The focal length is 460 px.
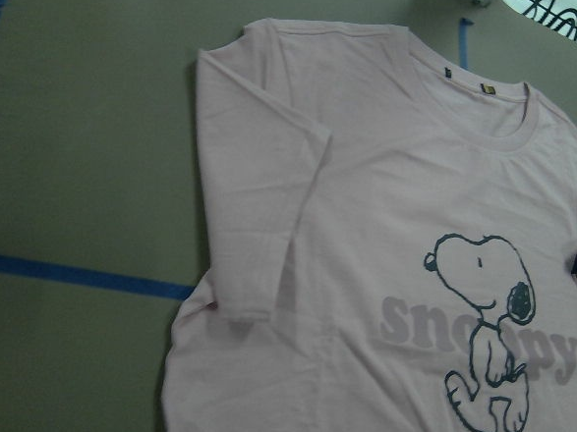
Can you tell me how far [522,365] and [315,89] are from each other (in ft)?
0.949

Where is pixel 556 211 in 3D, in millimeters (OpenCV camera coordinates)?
(273, -4, 460)

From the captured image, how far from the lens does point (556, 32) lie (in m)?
0.570

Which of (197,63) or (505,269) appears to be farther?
(505,269)

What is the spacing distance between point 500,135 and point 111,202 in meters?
0.377

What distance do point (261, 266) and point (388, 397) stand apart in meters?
0.132

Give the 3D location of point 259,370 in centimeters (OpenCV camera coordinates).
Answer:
(-1.8, 10.0, 29.3)

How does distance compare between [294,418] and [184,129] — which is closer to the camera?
[294,418]

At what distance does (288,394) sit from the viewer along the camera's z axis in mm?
295

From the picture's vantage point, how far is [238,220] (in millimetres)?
313

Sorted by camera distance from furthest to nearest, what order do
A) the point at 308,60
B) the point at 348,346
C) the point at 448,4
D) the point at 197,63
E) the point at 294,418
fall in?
the point at 448,4 → the point at 308,60 → the point at 197,63 → the point at 348,346 → the point at 294,418

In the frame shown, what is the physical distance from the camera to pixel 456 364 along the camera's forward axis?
0.352 metres

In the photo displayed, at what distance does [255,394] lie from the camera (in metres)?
0.287

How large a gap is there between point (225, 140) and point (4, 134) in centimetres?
13.8

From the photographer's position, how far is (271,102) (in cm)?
36.4

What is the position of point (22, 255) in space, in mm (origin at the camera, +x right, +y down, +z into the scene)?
(-152, 23, 262)

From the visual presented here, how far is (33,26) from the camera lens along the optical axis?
1.013 ft

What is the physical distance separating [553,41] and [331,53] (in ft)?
1.098

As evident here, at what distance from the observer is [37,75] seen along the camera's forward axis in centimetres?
29.9

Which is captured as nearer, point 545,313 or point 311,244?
point 311,244

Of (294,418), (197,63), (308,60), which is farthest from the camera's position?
(308,60)

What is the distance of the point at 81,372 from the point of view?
0.834 ft

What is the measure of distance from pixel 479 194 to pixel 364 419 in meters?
0.233
